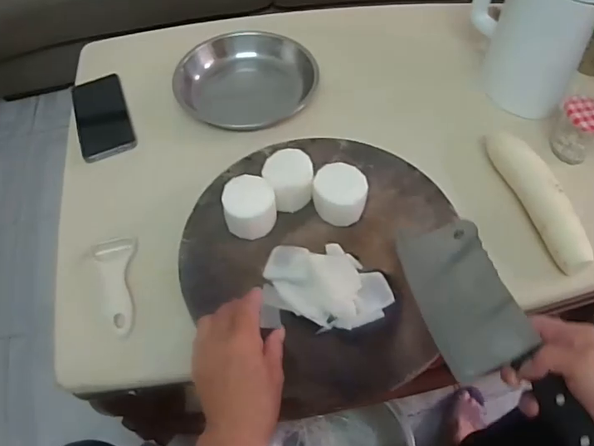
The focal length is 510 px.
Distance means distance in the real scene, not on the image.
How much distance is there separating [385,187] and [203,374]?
0.309 meters

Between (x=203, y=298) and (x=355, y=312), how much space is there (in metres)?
0.151

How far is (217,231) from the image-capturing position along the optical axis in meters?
0.551

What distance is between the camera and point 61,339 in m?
0.519

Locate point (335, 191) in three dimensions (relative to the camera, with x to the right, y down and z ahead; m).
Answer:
(0.040, -0.033, 0.529)

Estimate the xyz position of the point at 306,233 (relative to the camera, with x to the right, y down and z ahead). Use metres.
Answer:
(0.010, 0.012, 0.552)

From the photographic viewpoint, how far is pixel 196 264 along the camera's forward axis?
0.527 m

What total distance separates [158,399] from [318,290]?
0.407m

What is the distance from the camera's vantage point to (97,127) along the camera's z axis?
2.230 feet

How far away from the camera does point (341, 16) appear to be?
33.84 inches

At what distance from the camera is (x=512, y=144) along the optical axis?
0.631 meters

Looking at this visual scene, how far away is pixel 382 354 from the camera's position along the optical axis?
0.481 metres

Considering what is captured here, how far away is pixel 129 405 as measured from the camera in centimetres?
72.1

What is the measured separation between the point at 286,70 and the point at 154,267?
1.108ft

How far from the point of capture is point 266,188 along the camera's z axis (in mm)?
533

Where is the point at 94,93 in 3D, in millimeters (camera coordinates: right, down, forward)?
(-309, -198, 721)

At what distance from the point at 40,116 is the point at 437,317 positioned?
4.508ft
